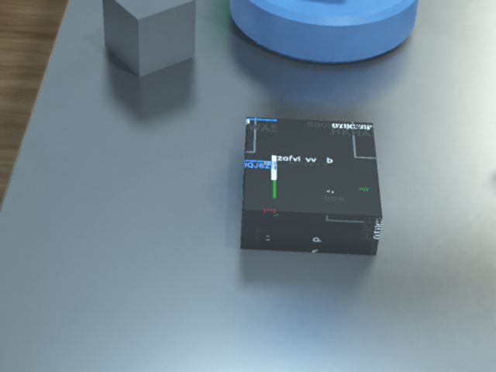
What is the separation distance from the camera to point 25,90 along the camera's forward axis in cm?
185.5

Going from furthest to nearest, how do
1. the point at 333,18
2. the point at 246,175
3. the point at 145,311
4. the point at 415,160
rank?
1. the point at 333,18
2. the point at 415,160
3. the point at 246,175
4. the point at 145,311

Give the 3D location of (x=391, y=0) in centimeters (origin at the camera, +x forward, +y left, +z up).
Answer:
(69.7, -9.3, 12.0)

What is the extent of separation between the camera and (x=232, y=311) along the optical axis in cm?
53.5

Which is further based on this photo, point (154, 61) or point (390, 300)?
point (154, 61)

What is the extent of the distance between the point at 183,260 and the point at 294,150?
8.7cm

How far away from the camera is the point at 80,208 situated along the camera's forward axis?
0.59 metres

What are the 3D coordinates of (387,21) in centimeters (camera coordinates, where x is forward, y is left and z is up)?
(69.0, -9.0, 10.6)

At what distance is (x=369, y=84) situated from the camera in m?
0.69

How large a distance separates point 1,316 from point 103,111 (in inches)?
6.70

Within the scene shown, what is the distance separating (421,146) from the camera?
0.64 m

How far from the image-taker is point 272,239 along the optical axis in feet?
1.84

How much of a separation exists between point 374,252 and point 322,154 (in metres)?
0.06

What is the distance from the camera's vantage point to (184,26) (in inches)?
26.81

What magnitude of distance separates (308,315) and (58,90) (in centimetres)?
23.4

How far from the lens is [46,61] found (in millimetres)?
1922

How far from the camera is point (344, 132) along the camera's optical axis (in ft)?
1.97

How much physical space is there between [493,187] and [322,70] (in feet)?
0.47

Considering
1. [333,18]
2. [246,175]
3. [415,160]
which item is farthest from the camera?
[333,18]

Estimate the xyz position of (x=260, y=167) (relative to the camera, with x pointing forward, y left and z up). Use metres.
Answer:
(0.576, -0.006, 0.010)

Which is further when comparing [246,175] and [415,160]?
[415,160]

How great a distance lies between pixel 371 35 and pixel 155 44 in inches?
5.45
